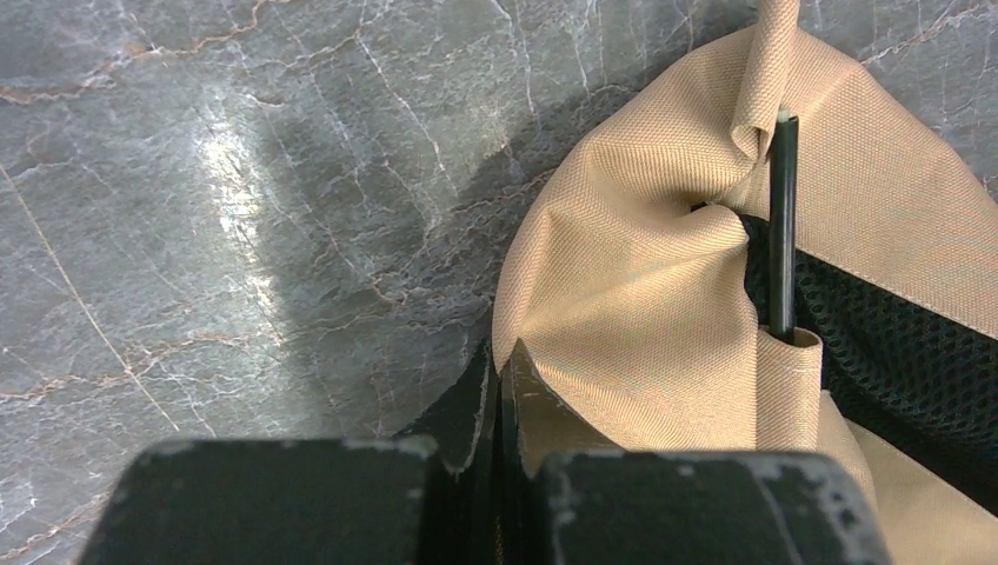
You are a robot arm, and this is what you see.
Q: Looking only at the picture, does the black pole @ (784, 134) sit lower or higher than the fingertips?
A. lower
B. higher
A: B
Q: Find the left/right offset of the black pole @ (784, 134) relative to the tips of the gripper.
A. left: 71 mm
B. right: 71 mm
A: B
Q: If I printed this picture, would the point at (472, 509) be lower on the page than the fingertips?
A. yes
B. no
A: A
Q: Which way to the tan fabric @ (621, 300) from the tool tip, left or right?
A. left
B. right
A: B
